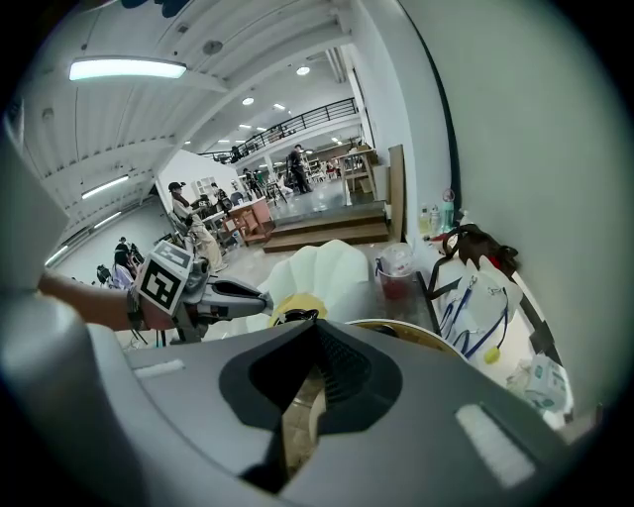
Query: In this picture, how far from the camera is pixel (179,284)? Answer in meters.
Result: 0.15
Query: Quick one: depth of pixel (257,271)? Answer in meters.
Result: 1.94
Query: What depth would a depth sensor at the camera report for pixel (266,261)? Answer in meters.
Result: 2.11
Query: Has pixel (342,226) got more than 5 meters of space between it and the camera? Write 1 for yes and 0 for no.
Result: 0
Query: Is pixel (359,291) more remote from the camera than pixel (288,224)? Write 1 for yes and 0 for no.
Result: 0
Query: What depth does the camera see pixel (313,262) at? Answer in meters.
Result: 1.05
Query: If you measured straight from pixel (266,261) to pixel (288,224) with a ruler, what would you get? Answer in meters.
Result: 0.83
